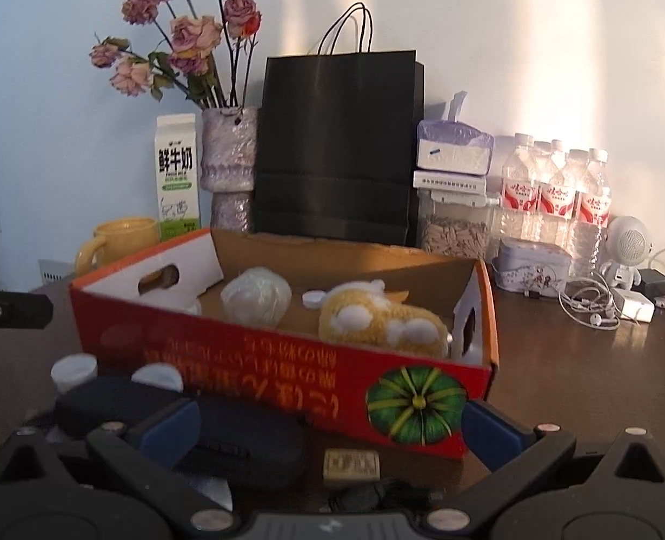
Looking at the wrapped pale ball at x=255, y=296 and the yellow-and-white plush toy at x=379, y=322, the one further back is the wrapped pale ball.
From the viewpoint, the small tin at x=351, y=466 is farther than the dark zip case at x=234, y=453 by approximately 0.03 m.
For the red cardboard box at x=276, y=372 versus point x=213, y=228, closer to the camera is the red cardboard box at x=276, y=372.
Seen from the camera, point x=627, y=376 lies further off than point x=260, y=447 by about 0.14 m.
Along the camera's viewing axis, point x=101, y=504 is 0.05 m out.
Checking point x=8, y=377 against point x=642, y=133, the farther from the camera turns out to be point x=642, y=133.
